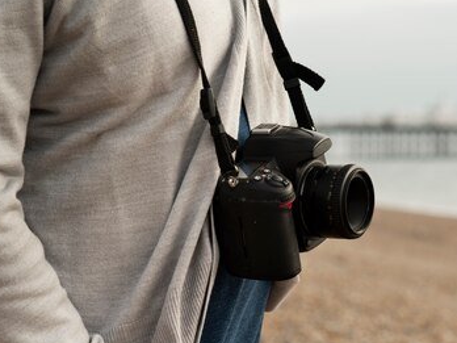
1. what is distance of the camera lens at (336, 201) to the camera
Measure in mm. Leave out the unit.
1100
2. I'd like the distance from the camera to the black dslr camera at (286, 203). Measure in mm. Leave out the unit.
1067
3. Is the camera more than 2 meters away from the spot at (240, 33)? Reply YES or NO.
NO.
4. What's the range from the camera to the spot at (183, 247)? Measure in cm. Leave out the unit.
105.7
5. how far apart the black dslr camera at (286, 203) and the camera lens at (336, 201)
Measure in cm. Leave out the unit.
5.1
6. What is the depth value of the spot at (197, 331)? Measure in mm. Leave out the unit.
1065
